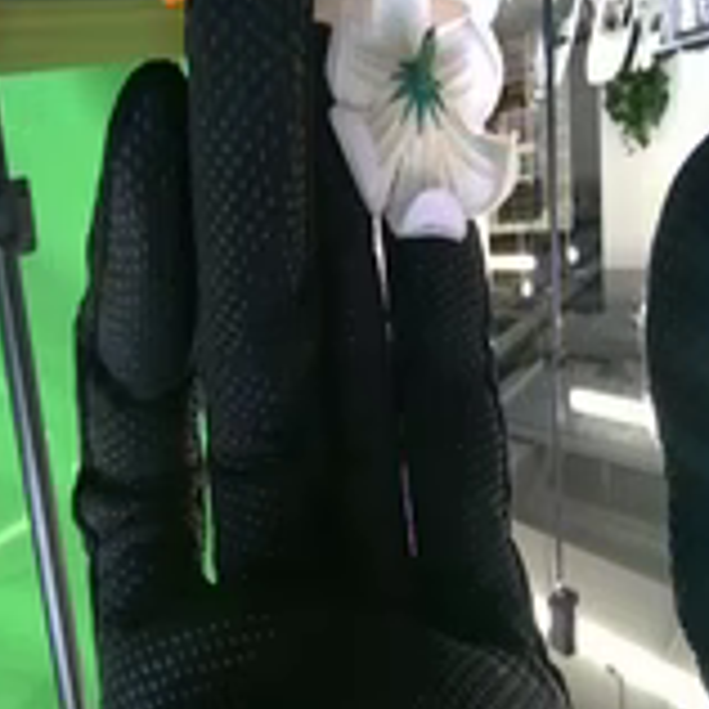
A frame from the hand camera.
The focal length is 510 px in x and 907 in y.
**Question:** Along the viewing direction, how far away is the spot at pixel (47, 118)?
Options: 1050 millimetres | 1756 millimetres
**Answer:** 1050 millimetres

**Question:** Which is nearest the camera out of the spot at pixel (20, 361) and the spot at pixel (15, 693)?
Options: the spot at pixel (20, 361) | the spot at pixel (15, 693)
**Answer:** the spot at pixel (20, 361)

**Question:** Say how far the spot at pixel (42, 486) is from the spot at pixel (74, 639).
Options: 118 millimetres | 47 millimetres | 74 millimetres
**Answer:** 74 millimetres

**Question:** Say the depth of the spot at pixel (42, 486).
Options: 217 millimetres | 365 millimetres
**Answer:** 365 millimetres

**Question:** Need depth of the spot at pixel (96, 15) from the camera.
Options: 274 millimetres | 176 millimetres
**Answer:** 274 millimetres

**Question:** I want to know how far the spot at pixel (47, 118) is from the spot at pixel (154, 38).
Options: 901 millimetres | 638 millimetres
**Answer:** 901 millimetres

